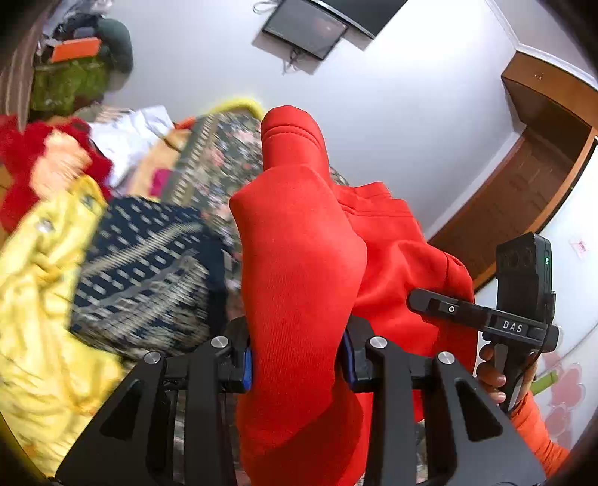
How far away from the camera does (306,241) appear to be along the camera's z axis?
83 mm

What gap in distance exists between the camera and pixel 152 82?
0.95 metres

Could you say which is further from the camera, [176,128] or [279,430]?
[176,128]

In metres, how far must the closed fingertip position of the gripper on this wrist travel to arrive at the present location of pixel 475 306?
0.14

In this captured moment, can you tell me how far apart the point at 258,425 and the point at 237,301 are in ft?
0.99

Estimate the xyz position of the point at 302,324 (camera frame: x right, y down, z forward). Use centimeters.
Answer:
(0.1, 2.9, 7.7)

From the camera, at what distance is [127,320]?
20.5 cm

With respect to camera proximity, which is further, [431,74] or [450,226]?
[450,226]

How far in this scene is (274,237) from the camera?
0.280 ft

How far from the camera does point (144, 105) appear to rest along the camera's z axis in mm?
1043

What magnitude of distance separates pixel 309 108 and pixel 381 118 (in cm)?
51.2

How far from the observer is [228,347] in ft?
0.24

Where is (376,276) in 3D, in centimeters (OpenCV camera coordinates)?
(5.3, 2.5, 15.2)

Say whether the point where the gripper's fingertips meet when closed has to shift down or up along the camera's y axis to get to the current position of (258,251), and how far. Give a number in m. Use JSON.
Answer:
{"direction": "up", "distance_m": 0.031}

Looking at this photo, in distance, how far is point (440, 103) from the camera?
1.26 m

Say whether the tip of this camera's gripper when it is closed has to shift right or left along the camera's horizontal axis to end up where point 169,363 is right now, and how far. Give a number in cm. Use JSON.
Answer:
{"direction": "left", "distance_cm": 4.7}

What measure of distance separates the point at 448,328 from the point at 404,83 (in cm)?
163.8

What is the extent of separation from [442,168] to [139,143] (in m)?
2.17

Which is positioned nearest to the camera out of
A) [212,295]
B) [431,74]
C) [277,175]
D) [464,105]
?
[277,175]

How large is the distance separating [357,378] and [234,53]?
58.70 inches

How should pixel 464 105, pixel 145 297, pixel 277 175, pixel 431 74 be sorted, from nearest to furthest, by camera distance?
pixel 277 175 → pixel 145 297 → pixel 431 74 → pixel 464 105

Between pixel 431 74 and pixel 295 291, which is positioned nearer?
pixel 295 291

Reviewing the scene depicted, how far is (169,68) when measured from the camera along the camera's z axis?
92.0cm

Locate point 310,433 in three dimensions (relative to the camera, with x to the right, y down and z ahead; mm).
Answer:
(4, 77, 68)

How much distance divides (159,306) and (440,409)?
0.31 m

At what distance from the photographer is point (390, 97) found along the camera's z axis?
124.7 centimetres

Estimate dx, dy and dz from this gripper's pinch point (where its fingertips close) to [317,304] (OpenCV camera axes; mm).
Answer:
(7, -12, -51)
